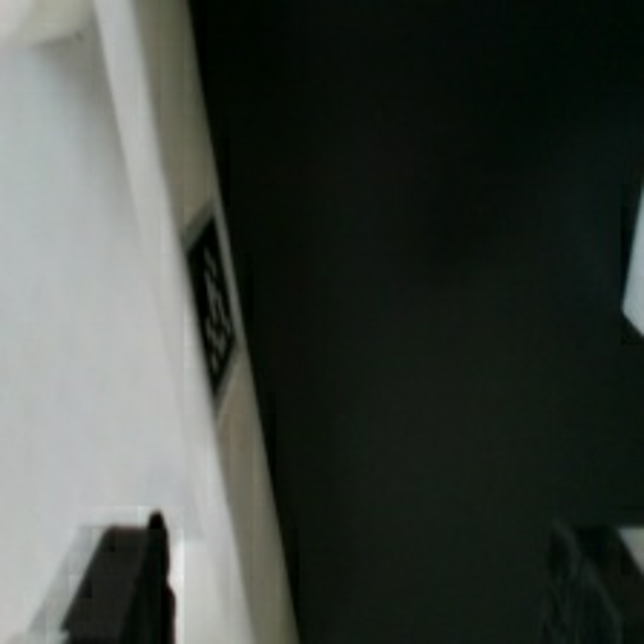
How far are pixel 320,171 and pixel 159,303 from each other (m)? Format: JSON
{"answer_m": 0.044}

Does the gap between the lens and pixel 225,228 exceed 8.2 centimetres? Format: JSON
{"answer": true}

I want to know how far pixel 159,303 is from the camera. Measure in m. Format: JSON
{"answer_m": 0.087}

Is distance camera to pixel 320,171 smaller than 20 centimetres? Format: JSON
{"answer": true}

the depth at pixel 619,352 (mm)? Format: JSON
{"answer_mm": 121}

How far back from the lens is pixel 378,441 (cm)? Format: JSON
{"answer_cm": 12.9}

